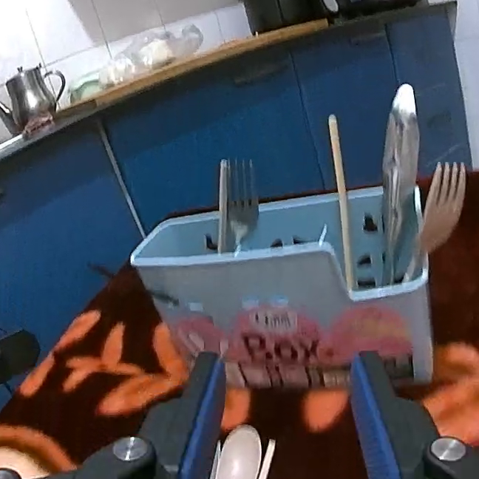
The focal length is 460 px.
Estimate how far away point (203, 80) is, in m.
0.85
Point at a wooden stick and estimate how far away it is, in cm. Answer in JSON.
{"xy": [343, 198], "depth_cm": 29.2}
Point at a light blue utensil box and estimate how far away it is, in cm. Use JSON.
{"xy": [277, 311], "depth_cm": 27.4}
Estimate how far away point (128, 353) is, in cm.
41.5
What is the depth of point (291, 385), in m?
0.31
